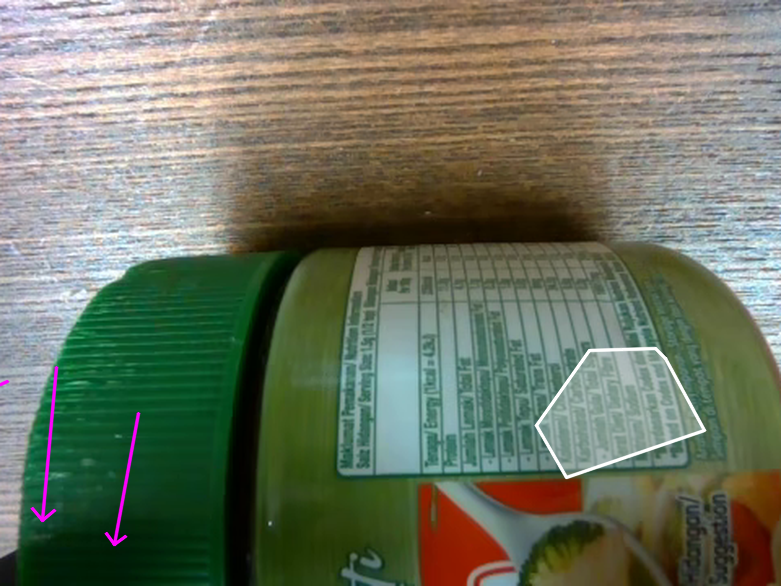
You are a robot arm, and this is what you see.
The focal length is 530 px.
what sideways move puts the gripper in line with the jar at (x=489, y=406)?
From here, 0.7 centimetres right.
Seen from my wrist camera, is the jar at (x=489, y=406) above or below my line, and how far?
Shift 3.1 centimetres up to line up.
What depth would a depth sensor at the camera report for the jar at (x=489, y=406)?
It's 6.5 centimetres away.
